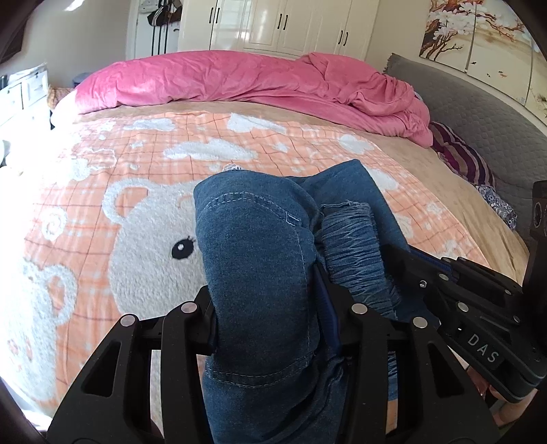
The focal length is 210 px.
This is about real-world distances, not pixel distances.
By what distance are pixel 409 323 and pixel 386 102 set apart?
2.955 ft

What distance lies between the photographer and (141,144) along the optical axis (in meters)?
0.366

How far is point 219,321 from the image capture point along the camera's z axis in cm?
7.9

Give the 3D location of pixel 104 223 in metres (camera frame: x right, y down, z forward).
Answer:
(-0.227, 0.007, 0.218)

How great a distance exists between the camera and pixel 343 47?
1.946 meters

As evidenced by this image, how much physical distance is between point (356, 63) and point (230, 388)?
113.9 centimetres

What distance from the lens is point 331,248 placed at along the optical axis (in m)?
0.130

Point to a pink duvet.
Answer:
[239, 79]

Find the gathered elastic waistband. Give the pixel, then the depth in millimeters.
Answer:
(352, 246), 127 millimeters

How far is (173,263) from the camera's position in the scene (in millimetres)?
208

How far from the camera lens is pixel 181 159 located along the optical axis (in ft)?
1.140

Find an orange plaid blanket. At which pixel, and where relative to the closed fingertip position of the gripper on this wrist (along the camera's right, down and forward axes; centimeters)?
(137, 205), offset (-19.1, -5.3, 12.2)

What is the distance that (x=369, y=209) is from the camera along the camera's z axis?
0.468 feet

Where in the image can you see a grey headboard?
(479, 120)

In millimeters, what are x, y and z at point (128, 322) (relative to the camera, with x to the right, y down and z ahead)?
(-58, 41, 62)

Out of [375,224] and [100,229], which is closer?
[375,224]

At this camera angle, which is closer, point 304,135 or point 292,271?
point 292,271

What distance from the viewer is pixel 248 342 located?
80 mm

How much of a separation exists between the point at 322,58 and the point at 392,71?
133.9 centimetres

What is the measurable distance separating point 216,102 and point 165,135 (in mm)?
342

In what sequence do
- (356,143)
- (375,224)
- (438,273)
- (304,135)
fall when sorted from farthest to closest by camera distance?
(356,143)
(304,135)
(375,224)
(438,273)
